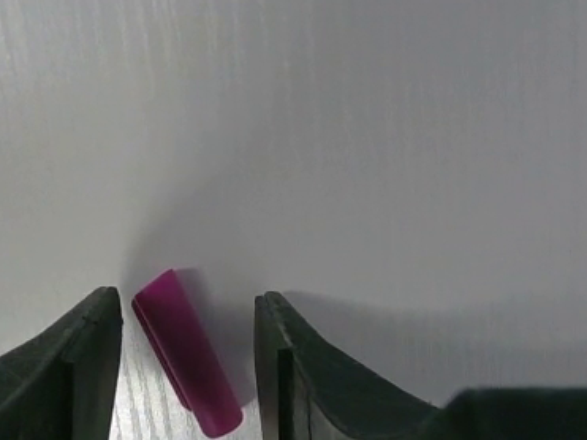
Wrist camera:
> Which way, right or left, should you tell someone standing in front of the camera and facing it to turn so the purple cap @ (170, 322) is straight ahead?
right
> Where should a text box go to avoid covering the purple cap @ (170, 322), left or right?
right
